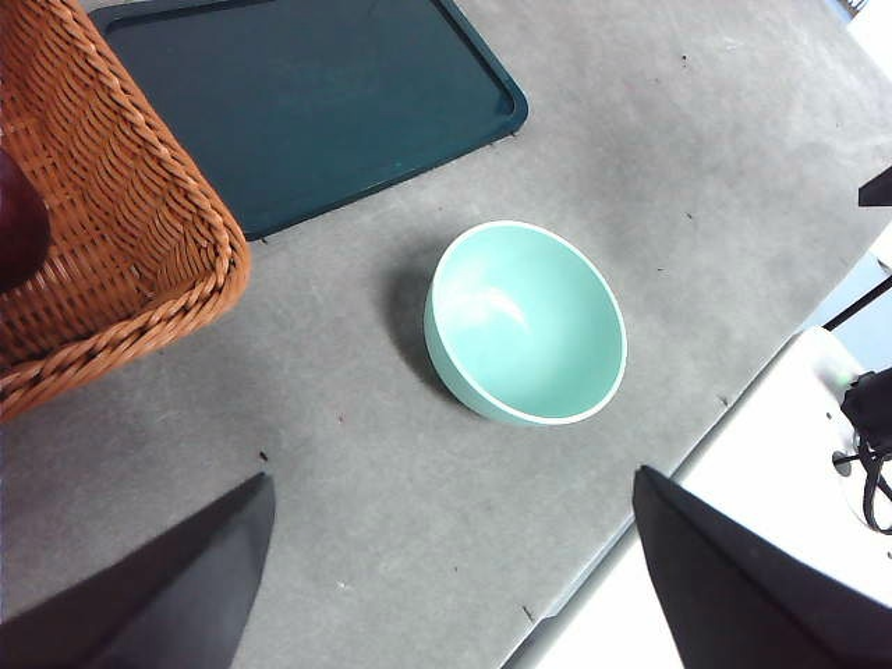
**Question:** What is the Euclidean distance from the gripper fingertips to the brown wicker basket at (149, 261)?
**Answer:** 24.3cm

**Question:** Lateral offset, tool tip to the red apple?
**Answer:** Left by 17.6cm

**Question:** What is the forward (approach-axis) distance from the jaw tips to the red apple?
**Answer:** 15.3cm

